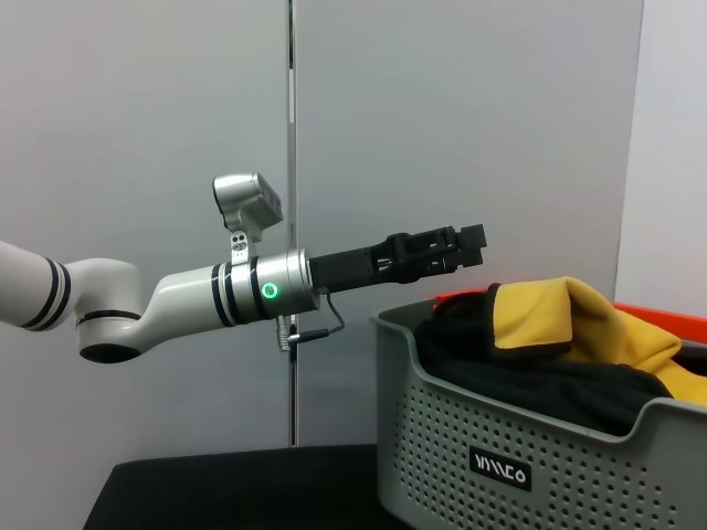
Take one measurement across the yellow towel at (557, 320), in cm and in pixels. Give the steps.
Actual span ≈ 15.6 cm
Endpoints: (494, 303), (676, 352)
Span in pixels = √((676 - 494)² + (352 - 303)²) = 188 px
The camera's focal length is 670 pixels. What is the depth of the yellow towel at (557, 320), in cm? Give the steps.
Distance from the camera = focal length × actual span / span in pixels = 670 × 15.6 / 188 = 55.6 cm
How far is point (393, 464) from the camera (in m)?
0.618
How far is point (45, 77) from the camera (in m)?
0.649
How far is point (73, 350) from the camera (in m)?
0.707
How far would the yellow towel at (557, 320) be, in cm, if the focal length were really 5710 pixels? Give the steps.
Distance from the camera = focal length × actual span / span in pixels = 5710 × 15.6 / 188 = 473.8 cm
